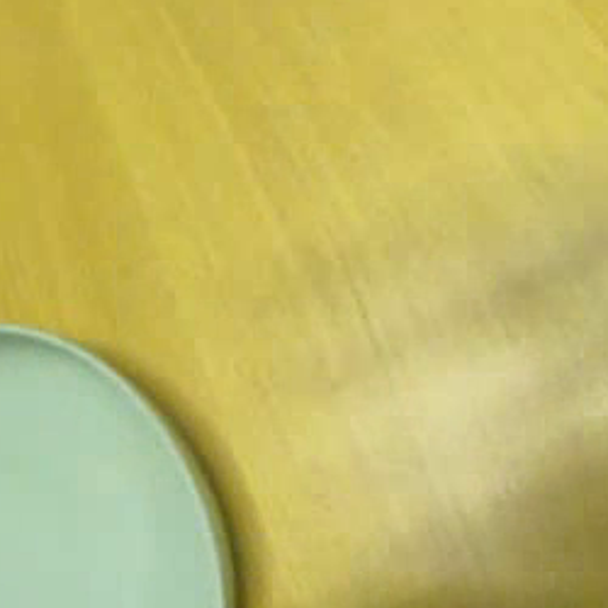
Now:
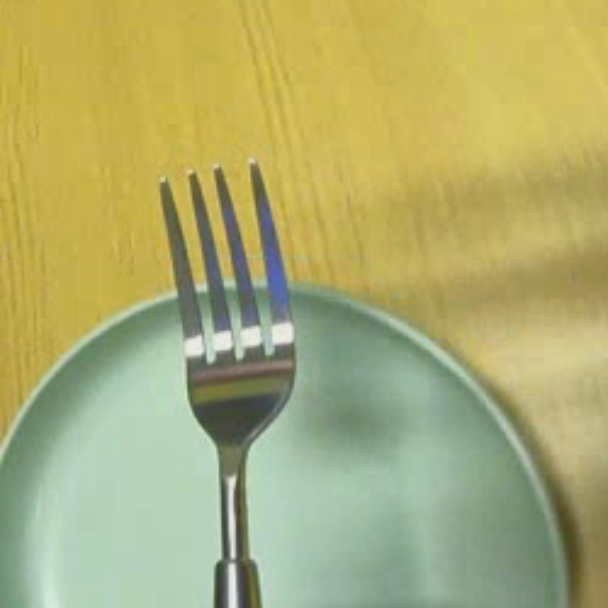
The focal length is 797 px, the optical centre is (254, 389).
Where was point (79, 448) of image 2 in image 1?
out of view
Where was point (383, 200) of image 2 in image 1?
[63, 248]
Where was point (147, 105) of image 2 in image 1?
out of view
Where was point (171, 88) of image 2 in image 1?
out of view
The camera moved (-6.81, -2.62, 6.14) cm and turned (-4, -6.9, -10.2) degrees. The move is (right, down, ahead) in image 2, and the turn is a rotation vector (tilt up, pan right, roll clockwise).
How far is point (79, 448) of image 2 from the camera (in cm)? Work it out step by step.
Same point in image 1: out of view, so can't triangulate
Estimated depth ≈ 27.8 cm
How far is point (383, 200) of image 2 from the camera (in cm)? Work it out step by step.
Same point in image 1: (63, 248)
Lens distortion: too large to triangulate
Estimated depth ≈ 25.6 cm
